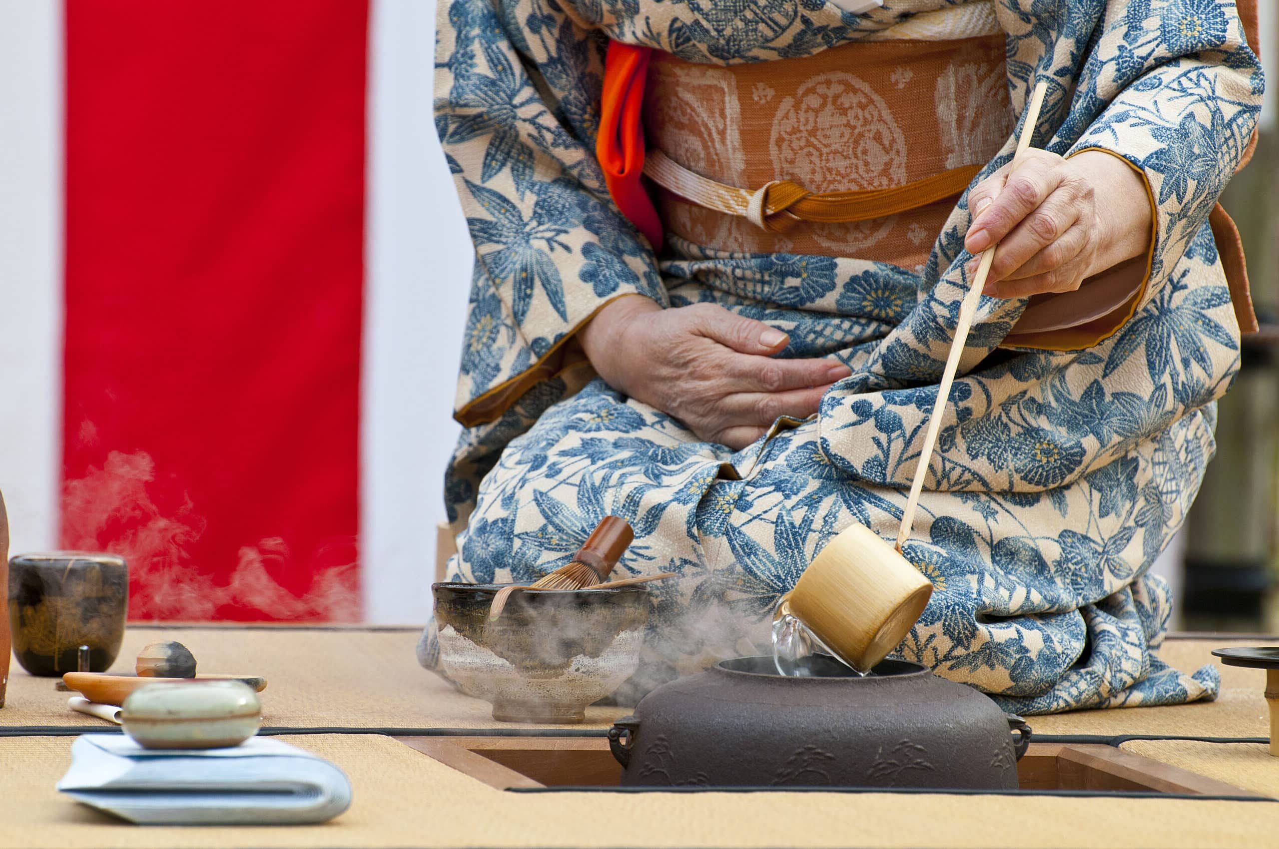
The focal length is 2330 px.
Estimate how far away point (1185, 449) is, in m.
1.829
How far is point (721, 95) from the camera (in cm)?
182.3
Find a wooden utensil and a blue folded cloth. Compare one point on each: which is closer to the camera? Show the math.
Wooden utensil: at (866, 563), depth ≈ 139.2 cm
Blue folded cloth: at (206, 783), depth ≈ 119.2 cm
Comparison: 119.2 < 139.2
Closer: blue folded cloth
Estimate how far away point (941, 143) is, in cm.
176.2
